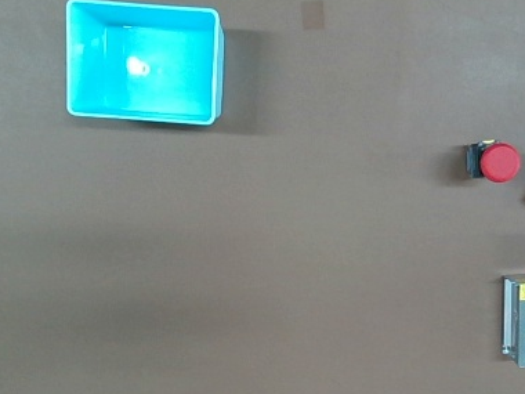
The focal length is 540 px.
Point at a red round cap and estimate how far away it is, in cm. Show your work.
Location: (500, 161)
Opposite edges: (480, 162), (520, 162)
Size in pixels = 520 − 480 = 40 px
Physical size ≈ 3.9 cm
Depth = focal length × physical size / size in pixels = 540 × 3.9 / 40 = 52.6 cm
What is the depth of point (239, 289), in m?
0.621
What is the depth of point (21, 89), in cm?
57.8
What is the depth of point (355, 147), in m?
0.594
